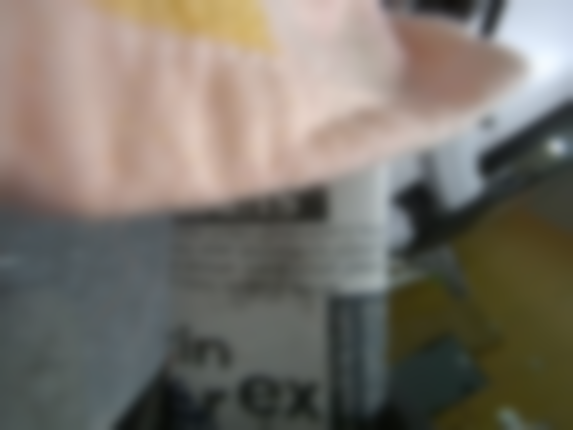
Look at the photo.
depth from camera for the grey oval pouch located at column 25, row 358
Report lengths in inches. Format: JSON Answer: {"estimate_in": 6.9}
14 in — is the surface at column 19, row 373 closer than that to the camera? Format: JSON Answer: {"estimate": true}
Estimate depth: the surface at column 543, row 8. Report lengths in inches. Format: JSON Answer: {"estimate_in": 20.7}
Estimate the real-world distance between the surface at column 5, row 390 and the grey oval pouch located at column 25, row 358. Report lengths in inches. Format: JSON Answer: {"estimate_in": 0.8}
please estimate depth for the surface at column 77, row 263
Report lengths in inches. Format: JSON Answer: {"estimate_in": 10.6}
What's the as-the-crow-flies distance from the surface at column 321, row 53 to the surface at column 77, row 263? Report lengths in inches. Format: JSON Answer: {"estimate_in": 13.1}
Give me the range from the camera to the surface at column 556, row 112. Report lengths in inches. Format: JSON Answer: {"estimate_in": 23.4}
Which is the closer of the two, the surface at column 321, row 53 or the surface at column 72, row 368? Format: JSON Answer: {"estimate": "surface at column 321, row 53"}
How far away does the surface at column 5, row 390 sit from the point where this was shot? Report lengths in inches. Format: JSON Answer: {"estimate_in": 6.3}
